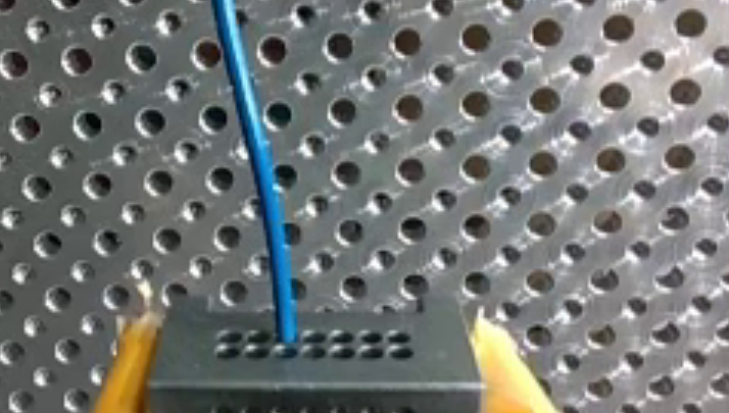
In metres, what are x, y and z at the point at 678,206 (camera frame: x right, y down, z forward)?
(0.097, 0.000, 0.294)

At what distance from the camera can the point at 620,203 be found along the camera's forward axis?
0.961 ft

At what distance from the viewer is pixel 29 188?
0.29 m

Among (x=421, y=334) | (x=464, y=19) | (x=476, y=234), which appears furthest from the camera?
(x=476, y=234)

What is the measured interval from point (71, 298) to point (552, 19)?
17.8 cm

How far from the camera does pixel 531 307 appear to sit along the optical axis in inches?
12.04

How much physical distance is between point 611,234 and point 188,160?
13.5 cm

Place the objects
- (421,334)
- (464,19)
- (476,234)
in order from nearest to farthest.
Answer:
(421,334)
(464,19)
(476,234)

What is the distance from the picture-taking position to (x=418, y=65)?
27.7 centimetres

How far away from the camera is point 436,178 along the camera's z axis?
0.29 metres

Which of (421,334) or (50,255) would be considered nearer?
(421,334)

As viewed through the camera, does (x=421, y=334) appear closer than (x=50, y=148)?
Yes

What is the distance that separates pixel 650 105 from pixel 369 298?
0.11 metres

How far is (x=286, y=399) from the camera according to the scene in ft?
0.36

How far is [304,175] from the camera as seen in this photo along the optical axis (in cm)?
29.0

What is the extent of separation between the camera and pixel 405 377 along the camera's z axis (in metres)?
0.11

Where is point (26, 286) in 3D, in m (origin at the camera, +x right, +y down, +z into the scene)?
(-0.114, 0.027, 0.304)

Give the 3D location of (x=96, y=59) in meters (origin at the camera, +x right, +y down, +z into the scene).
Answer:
(-0.081, -0.045, 0.276)

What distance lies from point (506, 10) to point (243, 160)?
0.299 ft

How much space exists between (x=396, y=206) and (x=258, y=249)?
47 mm

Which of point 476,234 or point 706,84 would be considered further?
point 476,234

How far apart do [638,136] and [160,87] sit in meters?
0.15

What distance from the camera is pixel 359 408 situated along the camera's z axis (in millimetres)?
113
